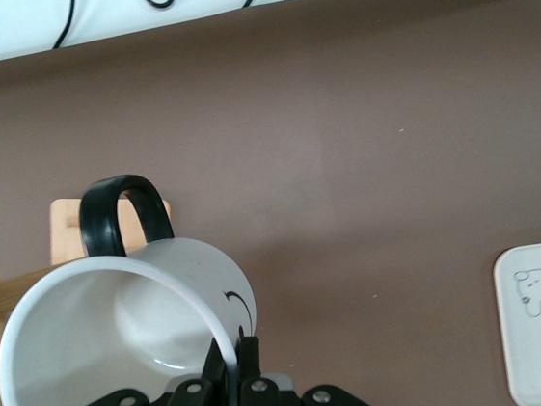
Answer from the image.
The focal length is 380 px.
Input: Hey, which is nearer the camera, the point at (533, 329) or the white cup at (132, 339)?
Output: The white cup.
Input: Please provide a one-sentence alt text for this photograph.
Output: A black robotic gripper holds a white mug with a black handle near a plain brownish surface.
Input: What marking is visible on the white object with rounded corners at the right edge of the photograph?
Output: A line drawing of a cartoon animal
Input: Looking at this photo, what's the depth of the spot at pixel (419, 119)? Report lengths in centimeters. Round it.
Output: 49 cm.
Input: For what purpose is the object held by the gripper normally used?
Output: It is normally used for drinking beverages.
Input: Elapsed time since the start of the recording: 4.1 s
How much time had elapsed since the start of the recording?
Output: The elapsed time was 4.1 seconds.
